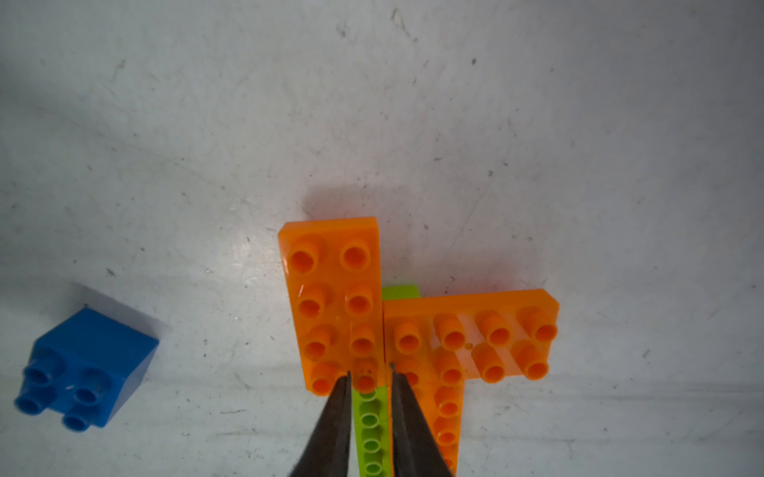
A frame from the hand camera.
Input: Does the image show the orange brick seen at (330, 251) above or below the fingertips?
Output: Above
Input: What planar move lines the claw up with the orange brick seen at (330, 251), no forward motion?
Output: Left: 0.6 in, then up: 1.8 in
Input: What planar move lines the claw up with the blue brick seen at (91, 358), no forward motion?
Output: Left: 4.2 in, then up: 0.2 in
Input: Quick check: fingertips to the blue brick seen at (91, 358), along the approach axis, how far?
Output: 0.3 in
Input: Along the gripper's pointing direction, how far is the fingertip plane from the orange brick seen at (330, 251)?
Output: 0.5 in
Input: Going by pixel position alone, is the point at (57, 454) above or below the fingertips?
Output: Below
